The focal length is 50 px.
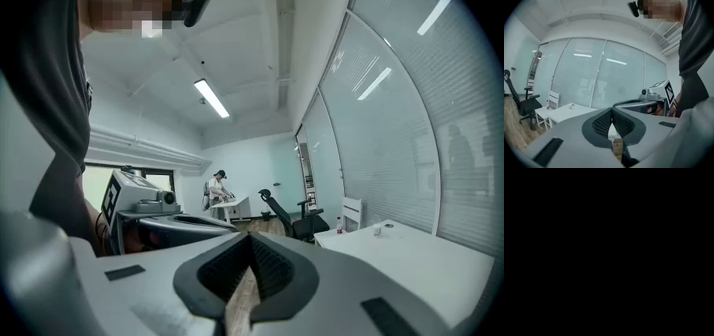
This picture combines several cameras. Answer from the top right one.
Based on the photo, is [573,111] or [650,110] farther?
[573,111]

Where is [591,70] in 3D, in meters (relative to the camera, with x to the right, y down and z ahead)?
(-0.358, -0.282, 1.020)

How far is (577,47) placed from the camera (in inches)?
40.58

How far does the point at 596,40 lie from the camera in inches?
43.32

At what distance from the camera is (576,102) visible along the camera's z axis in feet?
3.051

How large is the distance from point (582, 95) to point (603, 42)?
53.52 inches

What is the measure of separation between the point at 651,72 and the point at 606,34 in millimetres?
1658

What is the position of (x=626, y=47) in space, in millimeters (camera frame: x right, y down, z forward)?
(441, -937, 1152)

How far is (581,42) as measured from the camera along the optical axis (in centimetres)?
105.5

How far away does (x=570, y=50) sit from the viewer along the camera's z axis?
1.005 metres

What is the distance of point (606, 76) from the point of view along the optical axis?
40.86 inches

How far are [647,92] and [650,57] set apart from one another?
5.591ft

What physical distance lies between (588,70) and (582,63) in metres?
0.236

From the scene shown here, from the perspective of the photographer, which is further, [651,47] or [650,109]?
[651,47]

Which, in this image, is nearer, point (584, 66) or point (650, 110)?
point (650, 110)

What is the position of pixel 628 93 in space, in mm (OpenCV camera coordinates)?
(406, 190, 1039)

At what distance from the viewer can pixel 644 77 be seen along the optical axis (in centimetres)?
110.1

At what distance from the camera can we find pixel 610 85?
3.365 feet

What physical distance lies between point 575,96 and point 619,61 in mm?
1182

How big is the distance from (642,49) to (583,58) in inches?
64.01

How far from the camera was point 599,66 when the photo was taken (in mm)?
1046

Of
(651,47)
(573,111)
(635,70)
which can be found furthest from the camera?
(651,47)

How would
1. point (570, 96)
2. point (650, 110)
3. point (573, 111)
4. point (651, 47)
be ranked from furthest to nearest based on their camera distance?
point (651, 47) > point (570, 96) > point (573, 111) > point (650, 110)
